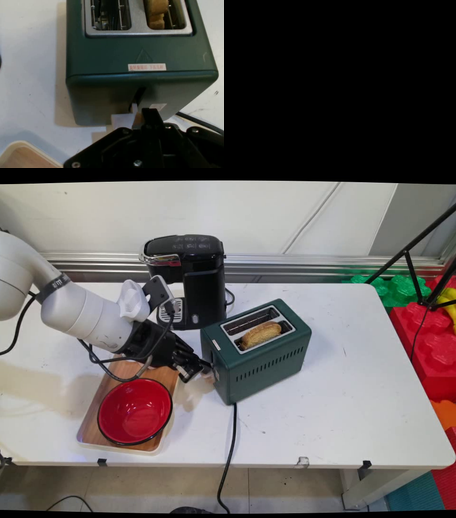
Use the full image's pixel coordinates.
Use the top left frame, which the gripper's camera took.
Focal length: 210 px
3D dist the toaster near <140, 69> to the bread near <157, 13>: 5.5 cm
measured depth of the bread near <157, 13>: 18.4 cm
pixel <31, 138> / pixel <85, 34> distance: 18.8 cm
